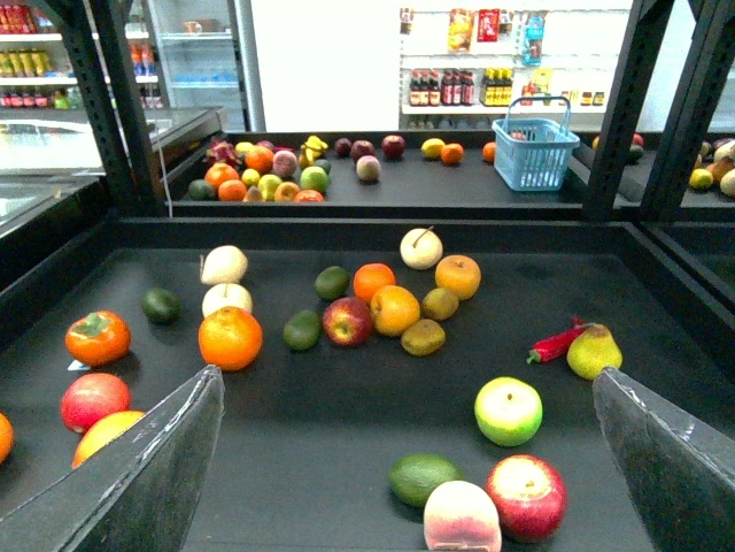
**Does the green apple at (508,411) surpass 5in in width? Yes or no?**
no

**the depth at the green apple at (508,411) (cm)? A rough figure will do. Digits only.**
56

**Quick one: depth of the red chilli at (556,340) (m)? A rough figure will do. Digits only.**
0.72

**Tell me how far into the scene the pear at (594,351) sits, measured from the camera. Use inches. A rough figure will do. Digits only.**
26

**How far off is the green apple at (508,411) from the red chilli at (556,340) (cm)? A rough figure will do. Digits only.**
22

